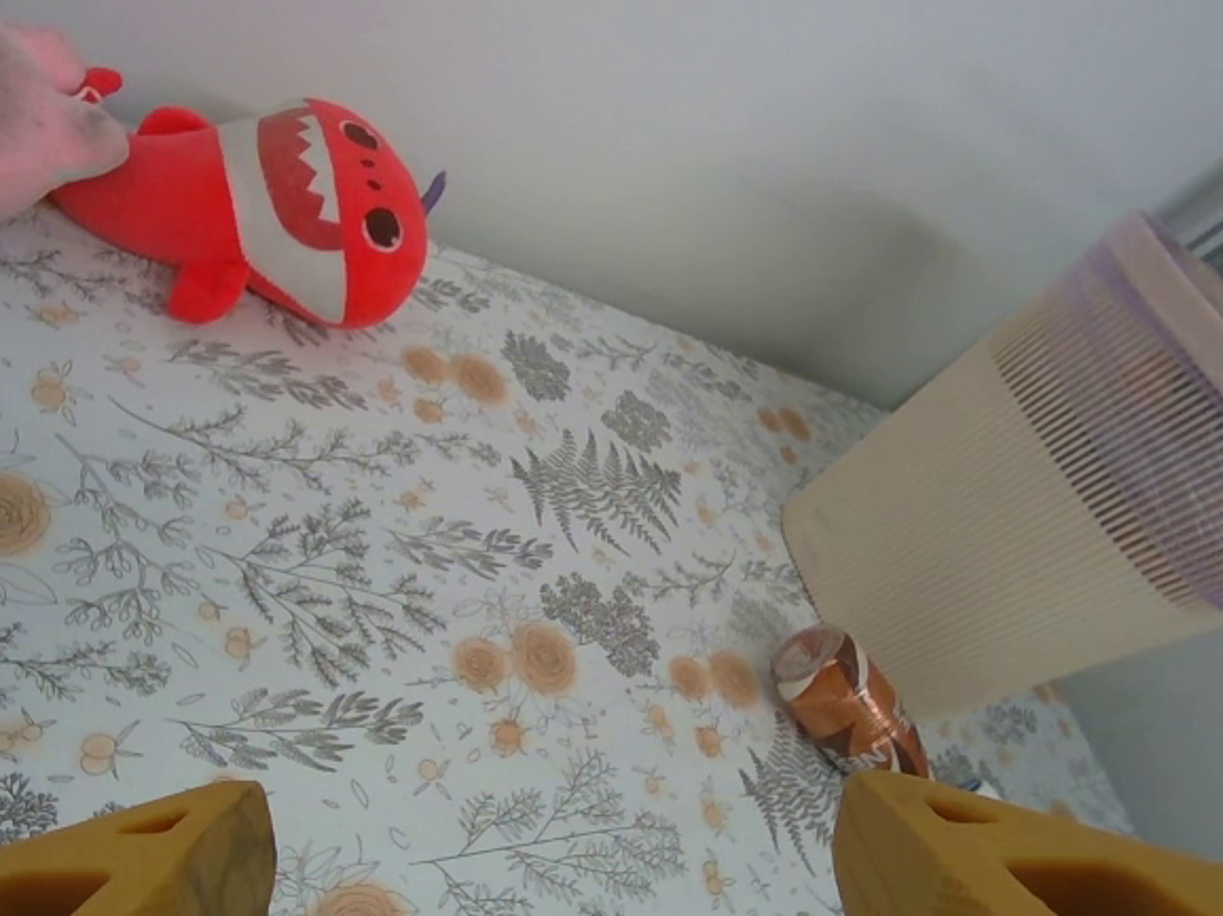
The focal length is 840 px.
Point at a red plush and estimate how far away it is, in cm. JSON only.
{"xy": [295, 206], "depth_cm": 41.3}
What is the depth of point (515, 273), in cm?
63.9
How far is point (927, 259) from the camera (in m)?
0.811
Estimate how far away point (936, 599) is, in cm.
54.8
